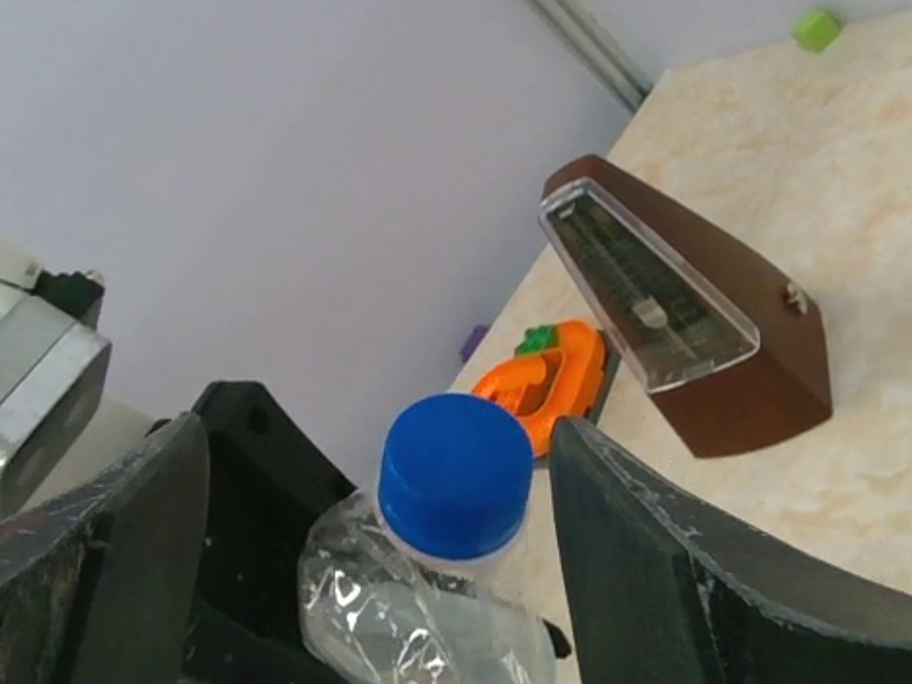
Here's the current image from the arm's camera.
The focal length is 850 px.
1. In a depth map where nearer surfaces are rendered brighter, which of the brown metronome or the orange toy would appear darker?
the orange toy
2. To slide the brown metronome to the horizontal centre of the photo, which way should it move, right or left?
left
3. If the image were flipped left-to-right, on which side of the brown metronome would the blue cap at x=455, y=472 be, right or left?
right
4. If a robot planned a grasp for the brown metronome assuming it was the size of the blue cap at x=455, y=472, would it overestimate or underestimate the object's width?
underestimate
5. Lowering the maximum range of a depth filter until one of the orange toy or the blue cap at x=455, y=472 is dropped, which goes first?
the orange toy
